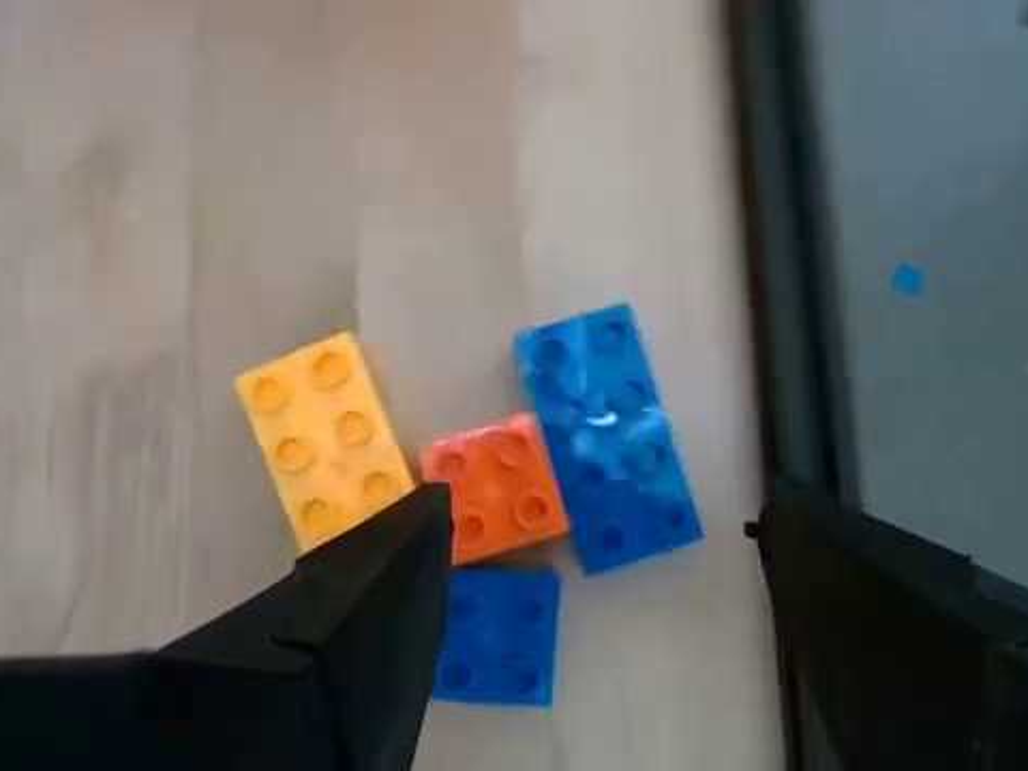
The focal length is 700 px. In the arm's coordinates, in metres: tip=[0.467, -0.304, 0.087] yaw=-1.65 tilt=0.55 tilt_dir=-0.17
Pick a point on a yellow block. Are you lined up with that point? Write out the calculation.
Yellow block: pixel (326, 437)
Going straight down, the gripper lands at: (566, 513)
Gap right in the picture ≈ -0.059 m
Gap up in the picture ≈ 0.017 m
Picture right, in the arm's axes = (cos(yaw), sin(yaw)) = (cos(-1.65), sin(-1.65)) = (-0.079, -0.997)
Picture up, in the arm's axes = (-sin(yaw), cos(yaw)) = (0.997, -0.079)
Move = gap right × picture right + gap up × picture up = -0.059 × (-0.079, -0.997) + 0.017 × (0.997, -0.079) = (0.022, 0.057) m
Goal = tip + move = (0.467, -0.304) + (0.022, 0.057) = (0.489, -0.247) m
Distance to move = √(0.022² + 0.057²) = 0.061 m
Lined up (within 0.02 m)? 0.061 ≥ 0.02, so no
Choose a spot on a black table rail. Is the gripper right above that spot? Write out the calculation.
Black table rail: pixel (772, 255)
Going straight down, the gripper lands at: (566, 513)
Gap right in the picture ≈ 0.057 m
Gap up in the picture ≈ 0.070 m
Picture right, in the arm's axes = (cos(yaw), sin(yaw)) = (cos(-1.65), sin(-1.65)) = (-0.079, -0.997)
Picture up, in the arm's axes = (-sin(yaw), cos(yaw)) = (0.997, -0.079)
Move = gap right × picture right + gap up × picture up = 0.057 × (-0.079, -0.997) + 0.070 × (0.997, -0.079) = (0.065, -0.062) m
Goal = tip + move = (0.467, -0.304) + (0.065, -0.062) = (0.532, -0.366) m
Distance to move = √(0.065² + (-0.062)²) = 0.090 m
Lined up (within 0.02 m)? 0.090 ≥ 0.02, so no
